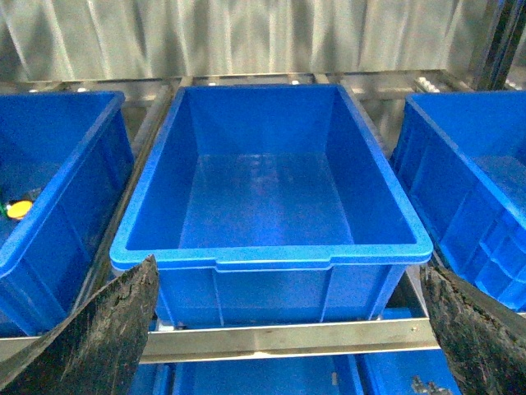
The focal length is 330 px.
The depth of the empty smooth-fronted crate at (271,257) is 34.0 cm.
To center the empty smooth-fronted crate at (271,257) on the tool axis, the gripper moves 0.1 cm right and 15.1 cm down.
